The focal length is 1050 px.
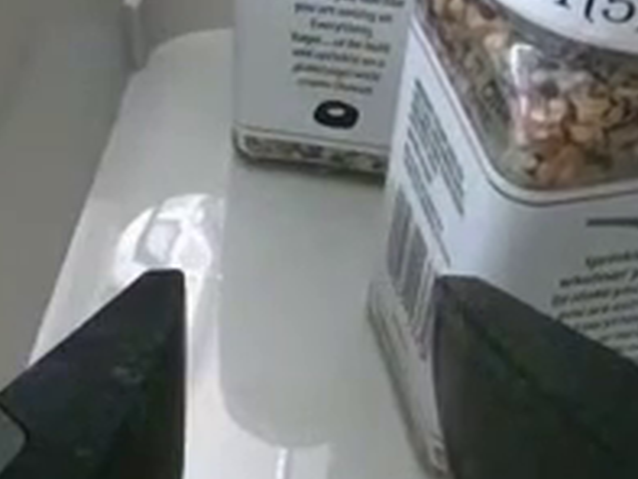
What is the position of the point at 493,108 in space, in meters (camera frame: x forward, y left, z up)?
(0.140, -0.022, 0.017)

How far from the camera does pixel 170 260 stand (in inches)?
8.85

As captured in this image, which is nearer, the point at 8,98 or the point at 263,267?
the point at 8,98

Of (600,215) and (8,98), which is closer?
(600,215)

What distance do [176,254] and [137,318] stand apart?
13.5cm

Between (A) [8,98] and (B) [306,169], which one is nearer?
(A) [8,98]

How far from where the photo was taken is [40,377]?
3.07 inches

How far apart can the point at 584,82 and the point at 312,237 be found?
10.7 centimetres

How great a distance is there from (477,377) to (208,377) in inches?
4.78

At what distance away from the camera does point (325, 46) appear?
0.688ft

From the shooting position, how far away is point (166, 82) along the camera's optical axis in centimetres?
25.8

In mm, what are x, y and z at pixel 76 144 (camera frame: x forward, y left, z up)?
(224, 53, 21)

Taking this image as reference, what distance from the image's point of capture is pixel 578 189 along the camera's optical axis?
141 mm

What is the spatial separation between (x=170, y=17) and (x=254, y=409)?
0.11m

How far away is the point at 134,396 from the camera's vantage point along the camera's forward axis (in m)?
0.08

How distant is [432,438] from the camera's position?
19.1 centimetres

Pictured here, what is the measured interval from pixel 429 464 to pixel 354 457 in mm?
13

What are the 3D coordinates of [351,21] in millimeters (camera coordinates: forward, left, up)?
(203, -6, 43)

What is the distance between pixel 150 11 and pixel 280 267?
7.6 centimetres

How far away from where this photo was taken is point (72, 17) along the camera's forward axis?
213 mm

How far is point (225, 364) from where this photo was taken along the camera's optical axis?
210 mm

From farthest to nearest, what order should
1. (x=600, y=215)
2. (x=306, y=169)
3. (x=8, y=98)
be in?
(x=306, y=169) > (x=8, y=98) > (x=600, y=215)

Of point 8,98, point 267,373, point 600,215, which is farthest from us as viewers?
point 267,373
